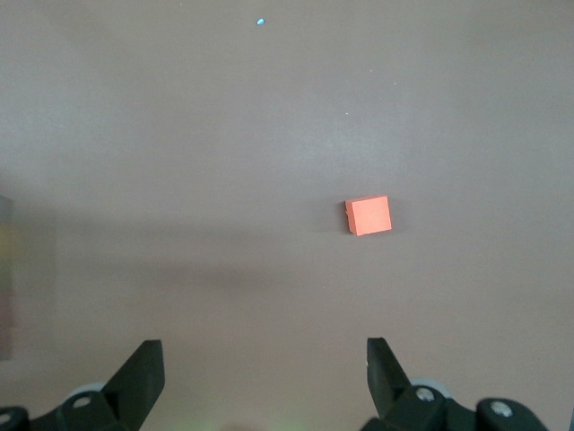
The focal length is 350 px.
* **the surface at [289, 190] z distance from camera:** 65 centimetres.
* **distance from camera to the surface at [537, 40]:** 63 centimetres.
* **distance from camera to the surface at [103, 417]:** 10 centimetres.
